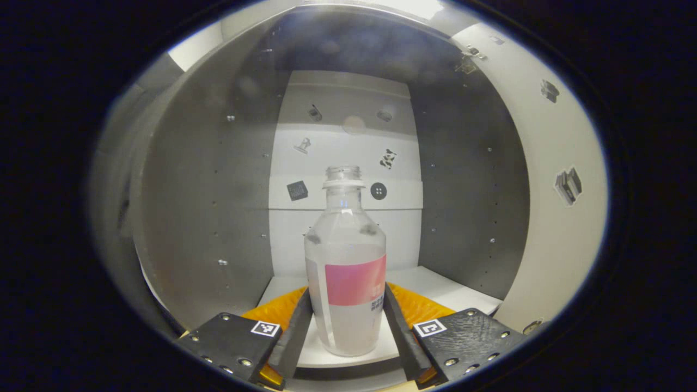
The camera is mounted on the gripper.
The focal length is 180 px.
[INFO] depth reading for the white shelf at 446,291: 24.5 centimeters.
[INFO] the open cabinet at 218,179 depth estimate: 13.8 centimeters.
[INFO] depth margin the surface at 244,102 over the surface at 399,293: 4.8 centimeters.
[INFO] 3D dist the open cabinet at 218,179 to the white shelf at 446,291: 40.1 centimeters.
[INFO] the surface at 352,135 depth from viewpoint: 40.6 centimeters.
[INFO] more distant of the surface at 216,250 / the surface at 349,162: The surface at 349,162.
